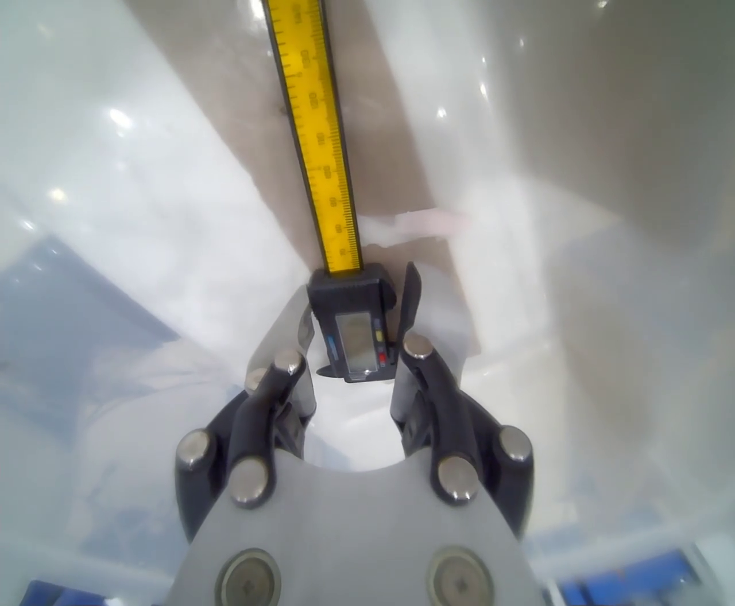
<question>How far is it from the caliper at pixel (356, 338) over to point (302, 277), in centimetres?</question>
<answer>Somewhere around 3.6 centimetres.</answer>
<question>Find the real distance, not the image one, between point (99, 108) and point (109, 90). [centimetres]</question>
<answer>Roughly 0.7 centimetres.</answer>
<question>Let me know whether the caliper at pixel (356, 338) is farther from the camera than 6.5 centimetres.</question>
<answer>yes</answer>
